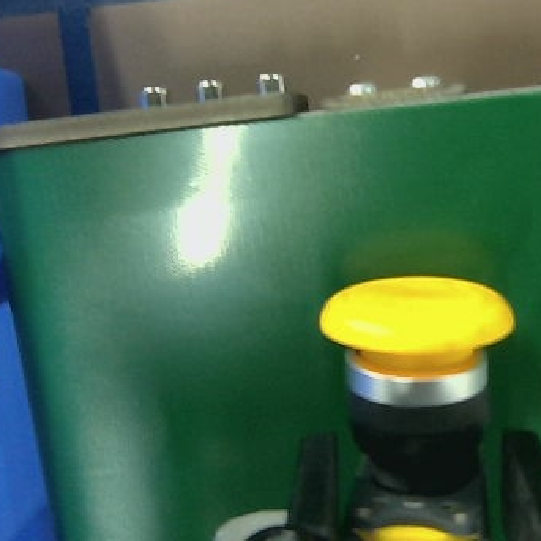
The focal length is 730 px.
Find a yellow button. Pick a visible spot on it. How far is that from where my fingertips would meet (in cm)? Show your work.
Where the fingertips would meet: pixel (417, 477), depth ≈ 16.0 cm
Yellow button: pixel (410, 324), depth ≈ 14.0 cm
Forward = object depth − fingertip depth = 14.0 − 16.0 = -2.0 cm
Right of the fingertips ≈ -0.3 cm
Down from the fingertips ≈ -3.7 cm
Straight-line distance = √(forward² + right² + down²) = √((-2.0)² + (-0.3)² + (-3.7)²) = 4.2 cm
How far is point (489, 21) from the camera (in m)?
0.220
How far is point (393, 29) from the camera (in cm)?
22.2
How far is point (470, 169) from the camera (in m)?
0.159
